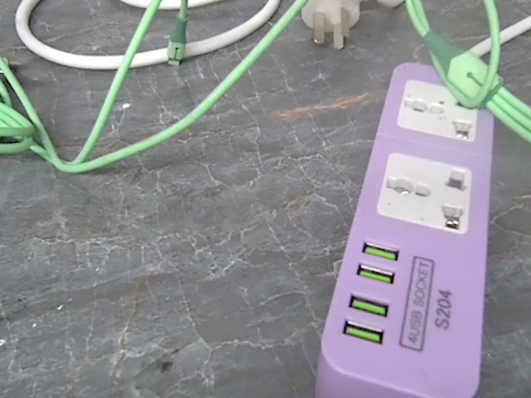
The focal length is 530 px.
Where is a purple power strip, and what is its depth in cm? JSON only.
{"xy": [409, 355], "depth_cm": 16.3}
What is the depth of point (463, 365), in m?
0.161
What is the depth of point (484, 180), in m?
0.209
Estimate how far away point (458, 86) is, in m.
0.237
